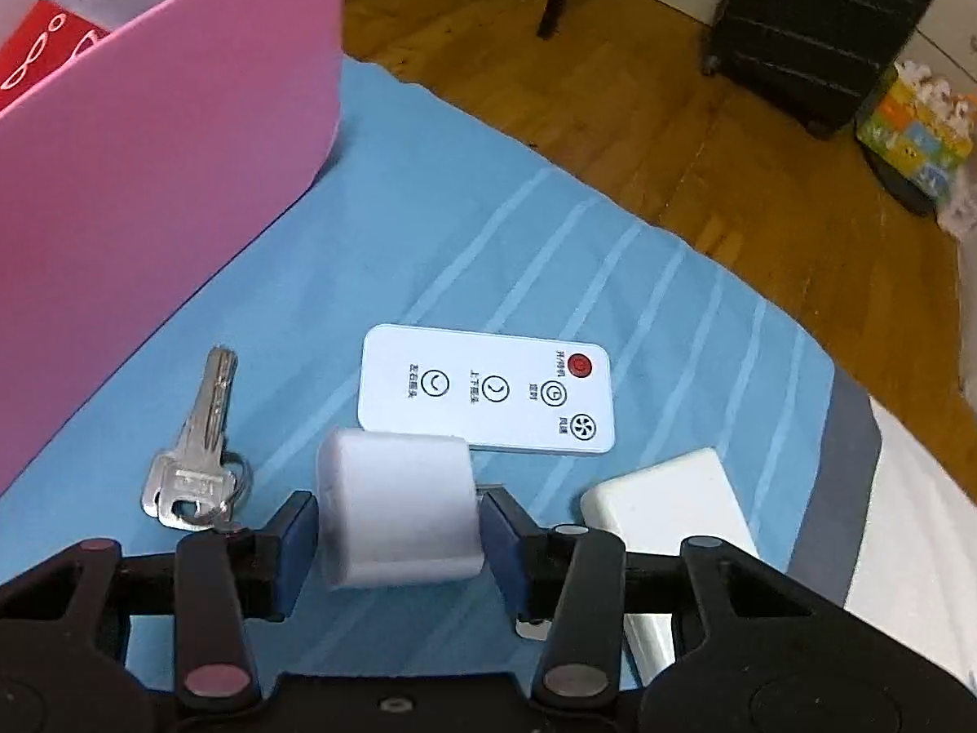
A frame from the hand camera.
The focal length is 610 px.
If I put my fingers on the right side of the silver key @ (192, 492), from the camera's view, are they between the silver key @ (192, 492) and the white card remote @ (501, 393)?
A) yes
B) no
A)

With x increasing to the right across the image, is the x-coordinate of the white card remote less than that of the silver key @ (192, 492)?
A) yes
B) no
B)

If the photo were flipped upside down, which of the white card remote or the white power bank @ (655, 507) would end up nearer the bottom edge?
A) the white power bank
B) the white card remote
B)

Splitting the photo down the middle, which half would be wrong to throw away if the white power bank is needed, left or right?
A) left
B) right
B)

